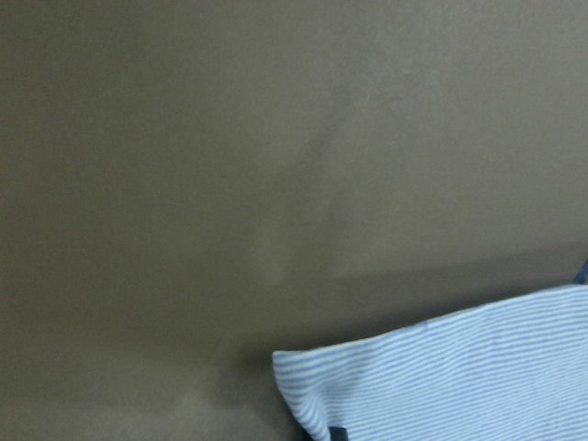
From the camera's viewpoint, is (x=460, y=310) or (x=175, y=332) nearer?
(x=175, y=332)

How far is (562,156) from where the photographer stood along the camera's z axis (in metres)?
0.202

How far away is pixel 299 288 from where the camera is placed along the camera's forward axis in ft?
0.530

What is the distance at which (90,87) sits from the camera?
0.401 ft

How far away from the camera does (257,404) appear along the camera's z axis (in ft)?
0.536

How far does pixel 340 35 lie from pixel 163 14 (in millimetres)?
59

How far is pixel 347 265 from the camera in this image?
0.168 metres

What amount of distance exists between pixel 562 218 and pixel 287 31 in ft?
0.540

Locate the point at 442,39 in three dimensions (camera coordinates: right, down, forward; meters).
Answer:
(0.057, -0.071, 0.165)

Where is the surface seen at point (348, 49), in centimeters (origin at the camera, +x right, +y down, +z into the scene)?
(1.9, -6.1, 15.0)

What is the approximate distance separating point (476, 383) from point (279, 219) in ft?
0.406

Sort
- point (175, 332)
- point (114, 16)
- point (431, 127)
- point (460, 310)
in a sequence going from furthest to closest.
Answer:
point (460, 310) > point (431, 127) > point (175, 332) > point (114, 16)

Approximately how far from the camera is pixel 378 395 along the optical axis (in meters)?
0.176

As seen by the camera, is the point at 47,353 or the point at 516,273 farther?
the point at 516,273

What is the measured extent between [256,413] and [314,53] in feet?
0.440

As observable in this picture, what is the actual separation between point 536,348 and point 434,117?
12.2cm

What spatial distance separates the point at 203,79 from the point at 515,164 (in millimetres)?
141

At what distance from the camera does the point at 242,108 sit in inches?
5.48

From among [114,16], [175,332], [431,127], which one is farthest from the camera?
[431,127]

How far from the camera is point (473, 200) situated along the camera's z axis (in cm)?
18.5

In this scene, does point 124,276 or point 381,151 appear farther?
point 381,151

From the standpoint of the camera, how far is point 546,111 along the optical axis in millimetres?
191

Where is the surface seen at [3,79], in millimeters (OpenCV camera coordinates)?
(-76, -38, 111)
